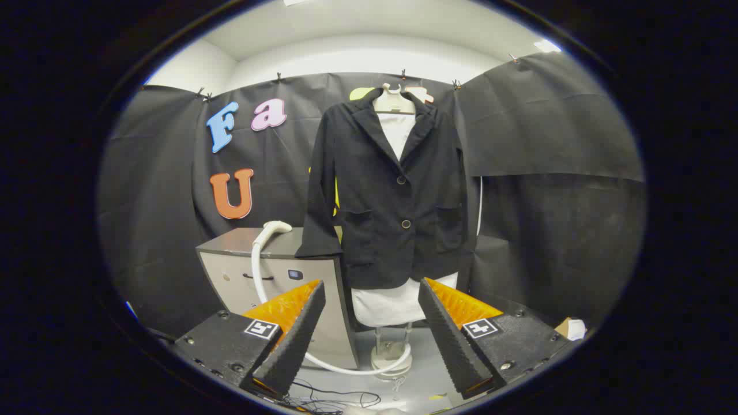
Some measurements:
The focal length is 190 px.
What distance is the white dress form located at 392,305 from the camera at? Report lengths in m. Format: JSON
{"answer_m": 0.475}

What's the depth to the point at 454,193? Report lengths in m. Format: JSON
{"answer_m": 0.501}

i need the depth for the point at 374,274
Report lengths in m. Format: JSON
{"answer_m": 0.453}

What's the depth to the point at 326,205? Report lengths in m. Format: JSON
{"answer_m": 0.517}

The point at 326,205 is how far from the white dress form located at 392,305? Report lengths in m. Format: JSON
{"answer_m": 0.388}

